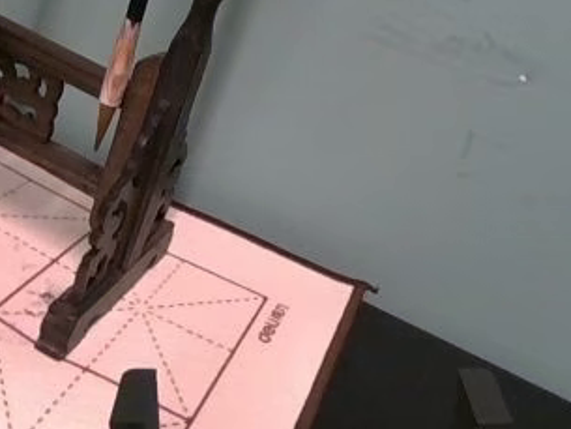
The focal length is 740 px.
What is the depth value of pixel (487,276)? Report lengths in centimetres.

42.3 centimeters

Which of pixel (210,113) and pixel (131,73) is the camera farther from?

Pixel (210,113)

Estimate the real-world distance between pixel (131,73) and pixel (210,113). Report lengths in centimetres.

13.0 centimeters

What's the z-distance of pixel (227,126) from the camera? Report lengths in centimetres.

42.8 centimeters

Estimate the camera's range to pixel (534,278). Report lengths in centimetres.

41.6 centimeters

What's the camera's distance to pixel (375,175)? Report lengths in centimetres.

41.7 centimeters

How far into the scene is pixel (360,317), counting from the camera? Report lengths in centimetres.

41.0 centimeters

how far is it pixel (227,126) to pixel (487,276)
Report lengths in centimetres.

17.2 centimeters

